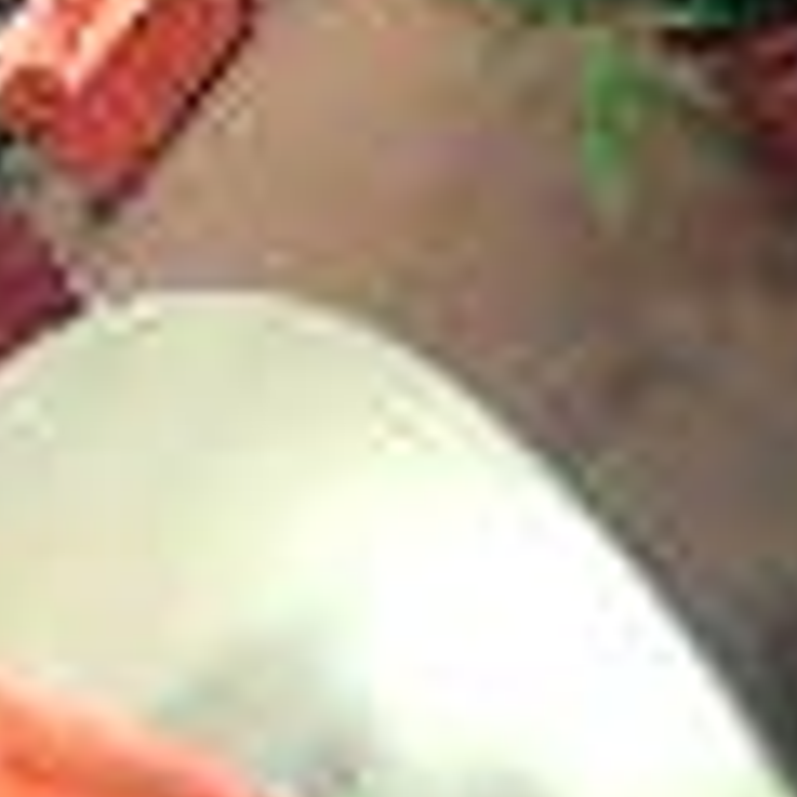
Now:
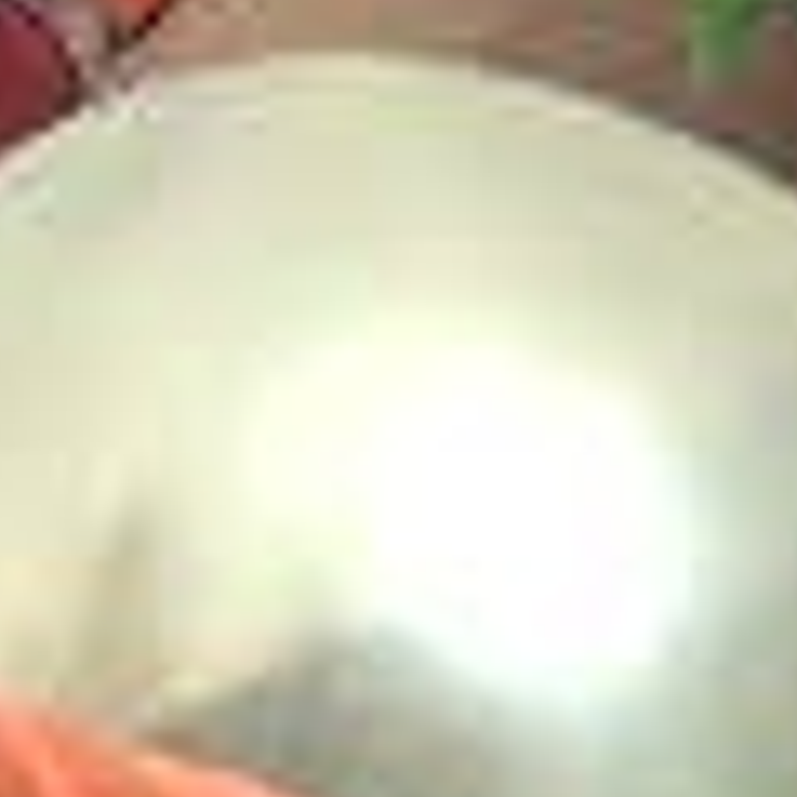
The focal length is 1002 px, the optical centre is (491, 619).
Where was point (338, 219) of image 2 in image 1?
[212, 411]
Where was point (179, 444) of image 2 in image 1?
[126, 567]
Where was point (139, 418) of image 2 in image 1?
[103, 554]
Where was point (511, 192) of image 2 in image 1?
[300, 387]
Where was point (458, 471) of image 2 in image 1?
[266, 560]
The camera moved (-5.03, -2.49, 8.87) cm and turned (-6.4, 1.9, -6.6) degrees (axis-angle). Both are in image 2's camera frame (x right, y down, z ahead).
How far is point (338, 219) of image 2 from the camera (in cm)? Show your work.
In image 1: (212, 411)
Lens distortion: too large to triangulate
Depth by eye: about 17.2 cm
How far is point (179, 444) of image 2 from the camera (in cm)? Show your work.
In image 1: (126, 567)
Lens distortion: too large to triangulate
Depth by eye: about 17.2 cm
